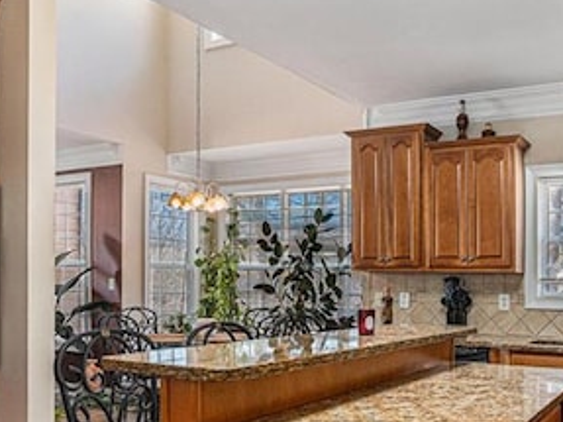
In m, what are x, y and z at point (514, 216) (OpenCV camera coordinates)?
(1.64, 0.04, 4.34)

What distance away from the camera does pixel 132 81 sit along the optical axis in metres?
7.15

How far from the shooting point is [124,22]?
7117mm

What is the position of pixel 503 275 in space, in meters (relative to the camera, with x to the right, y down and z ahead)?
(1.66, 0.48, 4.61)

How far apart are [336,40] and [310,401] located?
2.53 metres

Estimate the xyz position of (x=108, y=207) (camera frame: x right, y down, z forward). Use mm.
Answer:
(-1721, -7, 7134)

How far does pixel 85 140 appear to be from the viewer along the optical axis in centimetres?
717

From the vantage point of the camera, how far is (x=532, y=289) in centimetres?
448

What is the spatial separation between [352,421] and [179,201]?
15.0 ft

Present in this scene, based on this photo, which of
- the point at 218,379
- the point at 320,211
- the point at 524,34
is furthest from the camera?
the point at 320,211

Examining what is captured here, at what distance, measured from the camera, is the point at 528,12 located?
3.37m

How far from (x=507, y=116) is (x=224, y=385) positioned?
370cm

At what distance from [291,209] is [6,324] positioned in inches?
180

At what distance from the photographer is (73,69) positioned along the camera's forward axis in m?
6.56

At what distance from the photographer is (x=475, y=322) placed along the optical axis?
474 centimetres

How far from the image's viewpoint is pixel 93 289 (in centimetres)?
725

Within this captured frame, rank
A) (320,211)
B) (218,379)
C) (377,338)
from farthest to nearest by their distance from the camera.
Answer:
(320,211), (377,338), (218,379)

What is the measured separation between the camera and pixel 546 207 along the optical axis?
451 centimetres

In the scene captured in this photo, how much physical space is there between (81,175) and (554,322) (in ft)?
17.0

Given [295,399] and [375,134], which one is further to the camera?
[375,134]

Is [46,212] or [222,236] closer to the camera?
[46,212]

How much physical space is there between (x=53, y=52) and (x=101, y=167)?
4.36 meters

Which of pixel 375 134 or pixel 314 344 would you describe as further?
pixel 375 134
